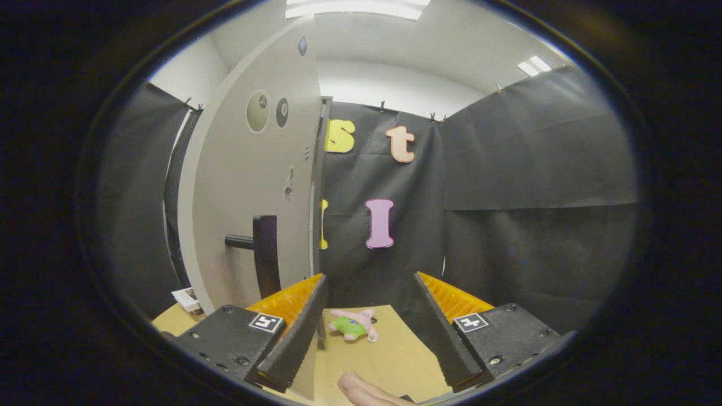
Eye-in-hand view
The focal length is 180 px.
depth from camera for the spot at pixel <488, 196>
A: 0.843 m
B: 1.433 m
C: 0.497 m
D: 2.434 m
Answer: A
depth from camera for the spot at pixel <470, 230>
A: 5.700 m
B: 3.155 m
C: 0.966 m
D: 1.746 m
Answer: C
depth from camera for the spot at pixel <425, 149>
A: 1.169 m
B: 0.749 m
C: 0.481 m
D: 1.823 m
Answer: A
depth from camera for the spot at pixel <486, 312>
A: 0.120 m
B: 0.069 m
Answer: B
depth from camera for the spot at pixel <352, 211>
A: 1.061 m
B: 0.626 m
Answer: A
depth from camera for the spot at pixel <366, 293>
A: 0.526 m
B: 1.070 m
C: 1.526 m
D: 0.750 m
Answer: B
